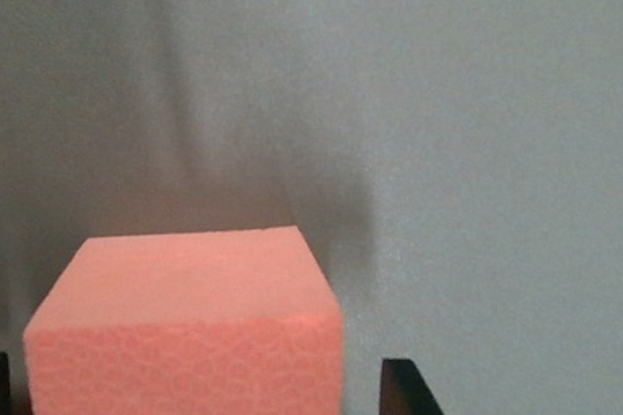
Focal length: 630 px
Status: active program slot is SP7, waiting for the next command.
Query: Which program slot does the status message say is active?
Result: The active program slot is SP7.
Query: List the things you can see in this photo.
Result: A foam block, dark gripper fingers, a grey surface
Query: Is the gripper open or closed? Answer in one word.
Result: Open
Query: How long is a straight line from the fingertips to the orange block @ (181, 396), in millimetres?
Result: 58
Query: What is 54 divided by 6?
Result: It is 9
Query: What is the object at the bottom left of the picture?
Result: It is an orange-pink foam block.
